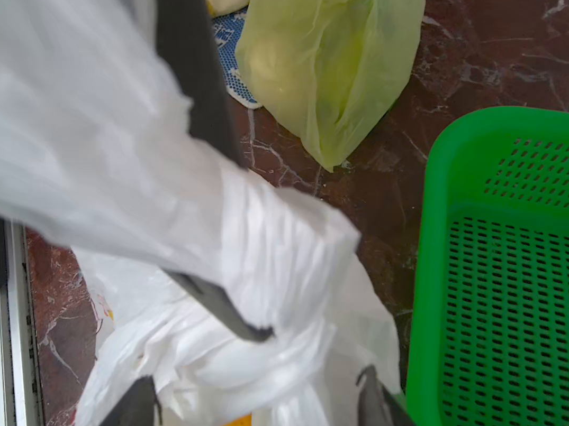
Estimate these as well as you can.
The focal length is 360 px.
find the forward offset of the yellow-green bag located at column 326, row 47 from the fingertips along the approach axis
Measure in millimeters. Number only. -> 270
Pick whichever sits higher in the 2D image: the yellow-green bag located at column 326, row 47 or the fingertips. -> the yellow-green bag located at column 326, row 47
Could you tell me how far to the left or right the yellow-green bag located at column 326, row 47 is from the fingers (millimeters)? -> 61 right
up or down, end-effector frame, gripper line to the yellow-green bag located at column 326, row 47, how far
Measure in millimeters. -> 52 up
